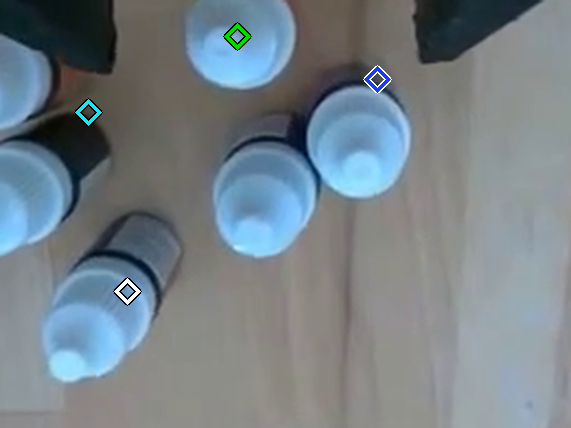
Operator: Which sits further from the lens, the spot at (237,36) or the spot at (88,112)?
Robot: The spot at (88,112)
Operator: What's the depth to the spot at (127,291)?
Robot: Around 13.0 cm
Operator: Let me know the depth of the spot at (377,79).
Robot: Around 14.7 cm
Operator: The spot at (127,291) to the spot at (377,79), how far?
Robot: Around 6.6 cm
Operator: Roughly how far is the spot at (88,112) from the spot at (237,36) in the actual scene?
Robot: Around 6.2 cm
